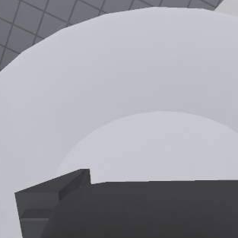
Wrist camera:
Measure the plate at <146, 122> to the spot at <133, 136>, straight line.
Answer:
1.0 cm
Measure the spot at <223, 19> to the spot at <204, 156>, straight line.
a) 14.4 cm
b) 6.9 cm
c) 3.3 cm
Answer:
b
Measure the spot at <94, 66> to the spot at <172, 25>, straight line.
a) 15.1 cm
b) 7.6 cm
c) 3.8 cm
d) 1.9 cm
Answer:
c
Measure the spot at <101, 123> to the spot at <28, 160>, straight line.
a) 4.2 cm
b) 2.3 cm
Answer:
a
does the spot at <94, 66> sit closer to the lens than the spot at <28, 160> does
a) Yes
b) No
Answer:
a
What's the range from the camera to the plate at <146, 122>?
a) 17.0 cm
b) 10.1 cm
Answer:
a
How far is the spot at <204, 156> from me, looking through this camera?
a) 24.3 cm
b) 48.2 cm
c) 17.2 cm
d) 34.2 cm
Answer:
c
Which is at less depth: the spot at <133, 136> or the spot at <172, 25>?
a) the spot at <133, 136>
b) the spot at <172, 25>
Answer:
b
